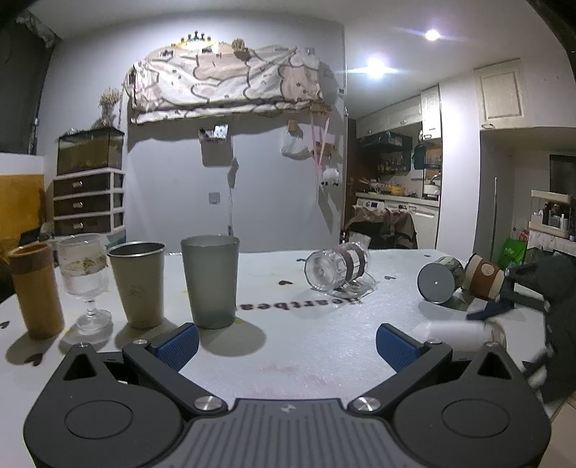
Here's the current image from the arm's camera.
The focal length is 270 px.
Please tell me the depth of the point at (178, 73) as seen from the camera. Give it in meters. About 0.990m.
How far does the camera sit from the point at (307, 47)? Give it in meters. About 1.094m.
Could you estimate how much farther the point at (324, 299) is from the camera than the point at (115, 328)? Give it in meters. About 0.133m.
